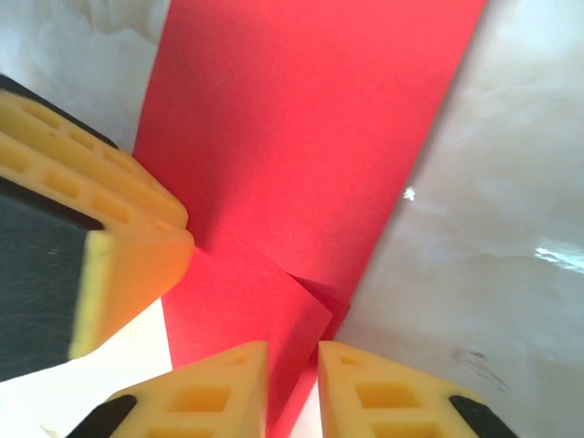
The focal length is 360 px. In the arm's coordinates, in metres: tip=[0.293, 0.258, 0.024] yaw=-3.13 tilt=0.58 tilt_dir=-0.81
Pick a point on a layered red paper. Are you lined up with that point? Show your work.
Layered red paper: at (288, 113)
Spot straight below the gripper: (312, 341)
Gap right in the image: about -0.006 m
Gap up in the image: about 0.067 m
Image right, in the arm's axes = (cos(yaw), sin(yaw)) = (cos(-3.13), sin(-3.13)) = (-1.000, -0.012)
Image up, in the arm's axes = (-sin(yaw), cos(yaw)) = (0.012, -1.000)
Move = gap right * image right + gap up * image up = -0.006 * (-1.000, -0.012) + 0.067 * (0.012, -1.000) = (0.007, -0.067) m
Goal = tip + move = (0.293, 0.258) + (0.007, -0.067) = (0.300, 0.191) m
Length of the move = sqrt(0.007^2 + (-0.067)^2) = 0.067 m
Lined up (within 0.02 m)? 0.067 >= 0.02, so no
